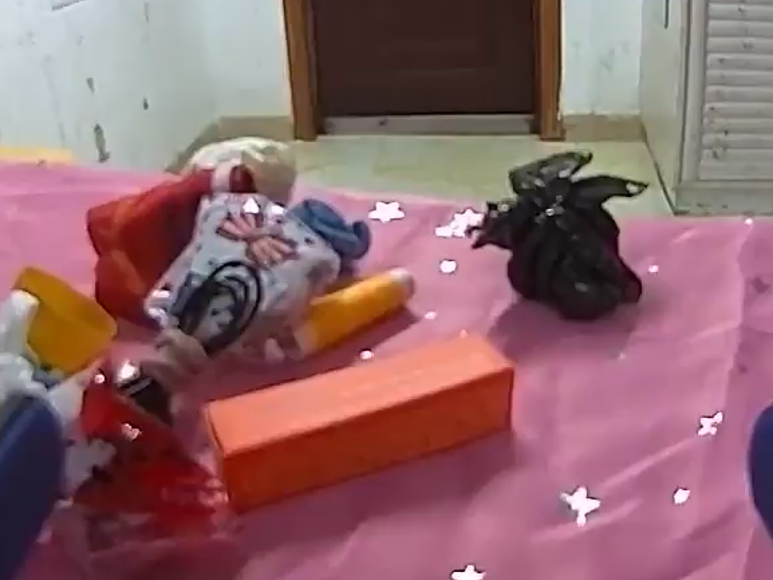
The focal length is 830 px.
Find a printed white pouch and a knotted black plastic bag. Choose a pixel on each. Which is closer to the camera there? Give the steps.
Printed white pouch: pixel (243, 277), depth ≈ 26.9 cm
Knotted black plastic bag: pixel (566, 241), depth ≈ 30.7 cm
Compare the depths: 26.9 < 30.7
Closer: printed white pouch
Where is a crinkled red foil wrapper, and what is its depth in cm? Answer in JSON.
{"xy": [142, 478], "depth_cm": 18.1}
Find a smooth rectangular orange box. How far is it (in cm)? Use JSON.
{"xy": [365, 417], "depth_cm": 22.5}
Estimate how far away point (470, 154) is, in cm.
261.2
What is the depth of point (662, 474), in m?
0.22
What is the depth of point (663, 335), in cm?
28.9
